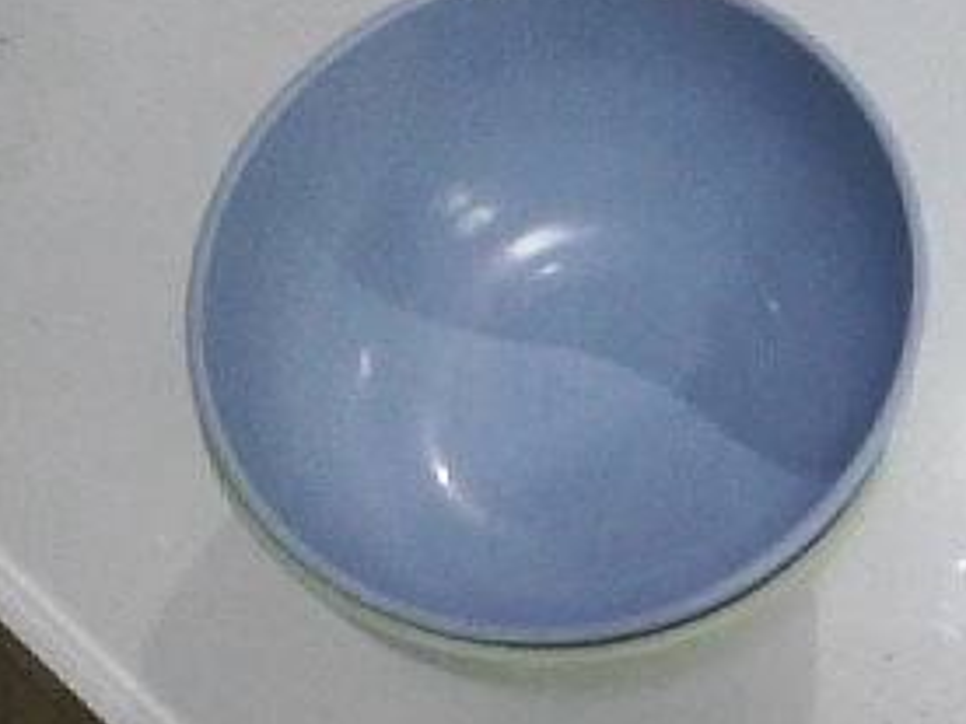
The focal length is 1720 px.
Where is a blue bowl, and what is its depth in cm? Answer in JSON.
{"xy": [554, 264], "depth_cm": 37.4}
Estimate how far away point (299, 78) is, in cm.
32.6
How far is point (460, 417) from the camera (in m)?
0.373
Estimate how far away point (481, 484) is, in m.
0.368
